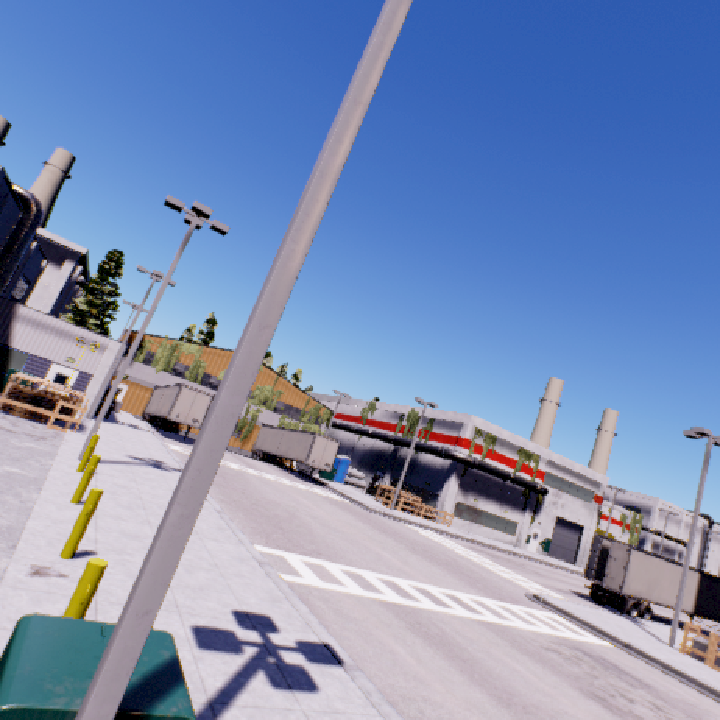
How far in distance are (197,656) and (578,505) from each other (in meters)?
58.8

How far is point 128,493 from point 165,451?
1410cm

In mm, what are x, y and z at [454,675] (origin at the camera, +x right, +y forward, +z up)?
(1985, 10379, -6542)

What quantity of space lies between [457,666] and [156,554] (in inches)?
395

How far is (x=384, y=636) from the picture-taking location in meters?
11.3

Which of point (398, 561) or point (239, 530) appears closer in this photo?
point (239, 530)

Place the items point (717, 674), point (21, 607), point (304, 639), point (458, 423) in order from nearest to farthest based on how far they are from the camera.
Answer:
point (21, 607)
point (304, 639)
point (717, 674)
point (458, 423)

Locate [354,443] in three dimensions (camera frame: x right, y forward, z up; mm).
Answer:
(-522, 68369, -11386)

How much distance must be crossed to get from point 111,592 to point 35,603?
1273 mm

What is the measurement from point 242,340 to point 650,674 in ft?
65.2

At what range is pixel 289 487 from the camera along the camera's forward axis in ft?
116

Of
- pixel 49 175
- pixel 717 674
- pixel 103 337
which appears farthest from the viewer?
pixel 49 175

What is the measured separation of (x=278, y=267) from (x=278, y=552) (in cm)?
1382

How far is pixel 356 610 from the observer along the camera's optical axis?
41.2ft

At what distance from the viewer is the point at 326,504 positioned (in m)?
33.0

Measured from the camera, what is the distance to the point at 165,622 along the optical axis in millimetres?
7835

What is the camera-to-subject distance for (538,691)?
11.1 meters

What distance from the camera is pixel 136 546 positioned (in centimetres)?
1090

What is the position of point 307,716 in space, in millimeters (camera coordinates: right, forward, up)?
(-640, 6523, -4537)

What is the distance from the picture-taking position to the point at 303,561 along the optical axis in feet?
51.2

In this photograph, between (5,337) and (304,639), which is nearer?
(304,639)

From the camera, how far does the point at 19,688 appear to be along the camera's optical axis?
355 cm

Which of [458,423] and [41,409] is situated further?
[458,423]
